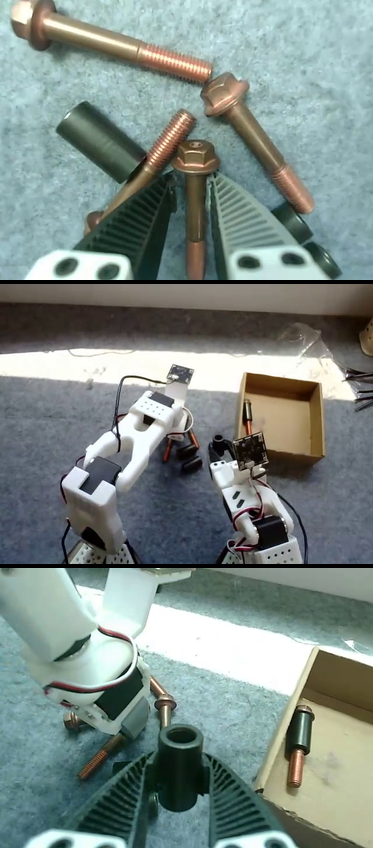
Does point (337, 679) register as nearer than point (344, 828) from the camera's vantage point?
No

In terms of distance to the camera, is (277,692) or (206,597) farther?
(206,597)

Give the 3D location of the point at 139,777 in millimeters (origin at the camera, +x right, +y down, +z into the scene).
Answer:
(-21, 27, 104)

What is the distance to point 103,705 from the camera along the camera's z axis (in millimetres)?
152

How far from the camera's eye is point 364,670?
23.2cm

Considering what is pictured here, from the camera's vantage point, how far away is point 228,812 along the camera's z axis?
8.6cm

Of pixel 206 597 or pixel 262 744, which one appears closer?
pixel 262 744

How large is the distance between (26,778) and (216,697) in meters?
0.178

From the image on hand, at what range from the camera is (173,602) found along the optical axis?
37.0 cm

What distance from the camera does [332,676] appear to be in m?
0.250

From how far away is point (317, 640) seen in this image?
0.326 metres

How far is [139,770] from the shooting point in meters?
0.108

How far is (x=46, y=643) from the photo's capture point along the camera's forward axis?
0.128m

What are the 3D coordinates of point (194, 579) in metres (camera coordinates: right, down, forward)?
(0.002, -0.201, 0.411)

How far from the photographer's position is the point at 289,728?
23.0 cm

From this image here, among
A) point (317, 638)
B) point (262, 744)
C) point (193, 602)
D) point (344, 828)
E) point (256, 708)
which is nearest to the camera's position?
point (344, 828)

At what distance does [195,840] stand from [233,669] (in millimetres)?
177

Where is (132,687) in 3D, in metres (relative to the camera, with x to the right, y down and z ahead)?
(-0.038, -0.013, 0.167)

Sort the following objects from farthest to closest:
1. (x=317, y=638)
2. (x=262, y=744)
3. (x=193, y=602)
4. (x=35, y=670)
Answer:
1. (x=193, y=602)
2. (x=317, y=638)
3. (x=262, y=744)
4. (x=35, y=670)

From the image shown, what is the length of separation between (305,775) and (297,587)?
0.312m

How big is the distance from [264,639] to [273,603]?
8.4 centimetres

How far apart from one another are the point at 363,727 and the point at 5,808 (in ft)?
1.011

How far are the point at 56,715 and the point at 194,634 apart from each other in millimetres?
181
